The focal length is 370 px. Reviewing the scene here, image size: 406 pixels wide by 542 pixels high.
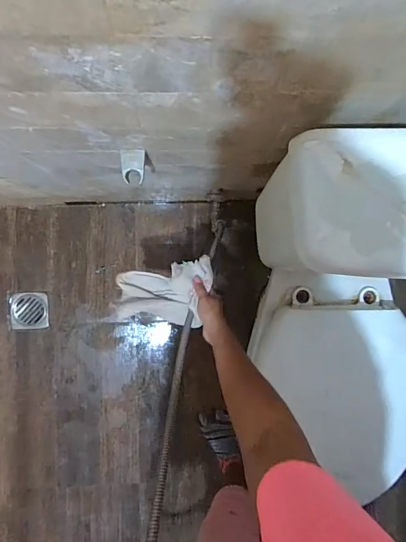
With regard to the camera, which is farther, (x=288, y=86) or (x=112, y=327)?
(x=112, y=327)

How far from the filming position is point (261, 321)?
0.804 meters

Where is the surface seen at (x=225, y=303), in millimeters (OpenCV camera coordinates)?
(73, 103, 1187)

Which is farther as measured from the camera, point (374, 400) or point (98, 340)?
point (98, 340)

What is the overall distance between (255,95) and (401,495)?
4.637ft

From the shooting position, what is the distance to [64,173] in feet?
2.532

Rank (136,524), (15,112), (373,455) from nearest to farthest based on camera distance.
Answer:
(15,112), (373,455), (136,524)

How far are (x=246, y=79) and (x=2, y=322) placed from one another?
1.061 m

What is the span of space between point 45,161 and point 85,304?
1.824ft

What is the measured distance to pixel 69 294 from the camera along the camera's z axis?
112.2 centimetres

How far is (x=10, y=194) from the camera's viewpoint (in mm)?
894

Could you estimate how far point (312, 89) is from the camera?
0.396 metres

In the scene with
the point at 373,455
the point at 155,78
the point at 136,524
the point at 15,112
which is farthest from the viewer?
the point at 136,524

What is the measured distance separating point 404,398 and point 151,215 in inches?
31.32

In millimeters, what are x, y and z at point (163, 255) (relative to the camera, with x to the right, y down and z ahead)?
(-122, -49, 1152)

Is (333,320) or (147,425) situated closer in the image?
(333,320)

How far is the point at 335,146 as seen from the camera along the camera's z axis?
41.7 centimetres

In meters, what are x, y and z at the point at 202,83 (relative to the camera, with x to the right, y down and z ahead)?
(0.000, -0.191, 0.377)

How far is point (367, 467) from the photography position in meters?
0.737

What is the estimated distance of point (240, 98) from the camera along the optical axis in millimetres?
416

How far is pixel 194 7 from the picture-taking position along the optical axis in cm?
26.3

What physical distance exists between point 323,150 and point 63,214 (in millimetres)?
873

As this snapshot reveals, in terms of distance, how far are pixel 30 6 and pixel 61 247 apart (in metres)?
0.910
